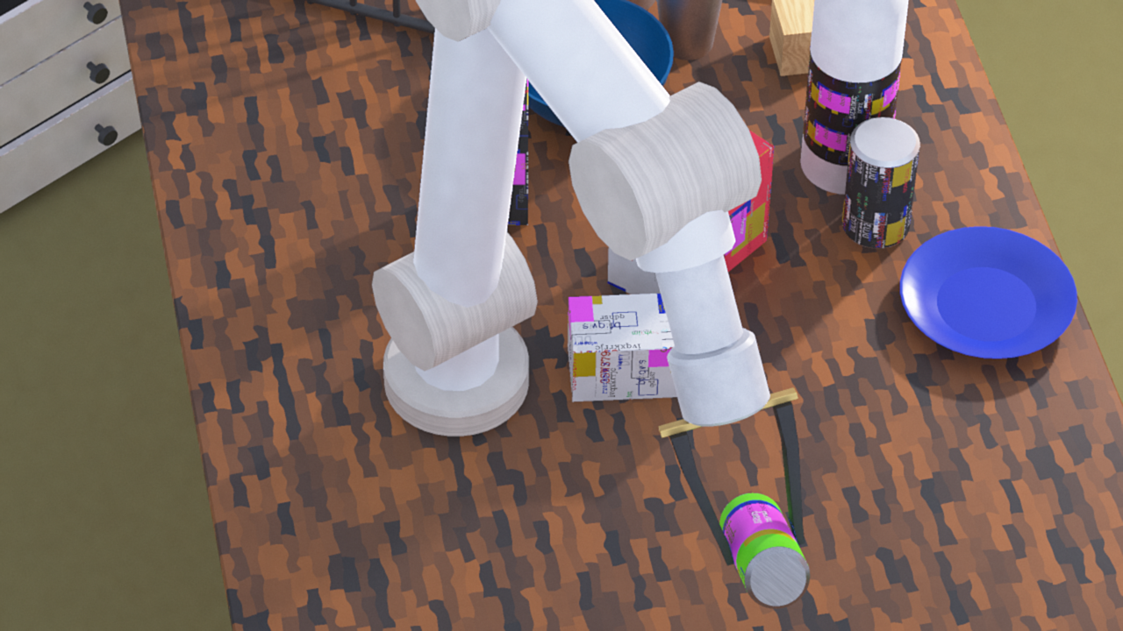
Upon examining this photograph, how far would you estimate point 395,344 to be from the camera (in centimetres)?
317.8

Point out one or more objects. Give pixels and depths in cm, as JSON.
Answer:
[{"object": "can", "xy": [880, 182], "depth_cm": 323.6}, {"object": "plate", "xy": [988, 292], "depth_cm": 326.9}]

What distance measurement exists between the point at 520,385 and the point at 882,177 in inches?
15.78

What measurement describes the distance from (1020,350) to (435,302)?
56.9cm

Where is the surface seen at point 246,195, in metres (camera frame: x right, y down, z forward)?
(-0.310, -0.118, 3.351)

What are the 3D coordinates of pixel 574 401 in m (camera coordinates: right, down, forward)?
(0.012, 0.081, 3.180)

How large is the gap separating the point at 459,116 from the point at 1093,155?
1.90 metres

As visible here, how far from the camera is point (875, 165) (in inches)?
126.80

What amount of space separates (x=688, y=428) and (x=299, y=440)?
53.8 cm

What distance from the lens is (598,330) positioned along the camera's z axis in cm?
314.4

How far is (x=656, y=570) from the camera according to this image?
10.011ft

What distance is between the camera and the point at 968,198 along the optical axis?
335.6cm

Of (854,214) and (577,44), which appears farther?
(854,214)

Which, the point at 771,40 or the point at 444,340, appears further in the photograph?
the point at 771,40

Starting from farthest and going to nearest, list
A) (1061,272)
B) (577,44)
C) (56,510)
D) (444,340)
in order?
(56,510), (1061,272), (444,340), (577,44)

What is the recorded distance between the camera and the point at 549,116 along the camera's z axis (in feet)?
11.03

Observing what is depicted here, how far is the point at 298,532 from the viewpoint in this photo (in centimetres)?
307.6

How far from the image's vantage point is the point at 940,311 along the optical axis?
10.670ft
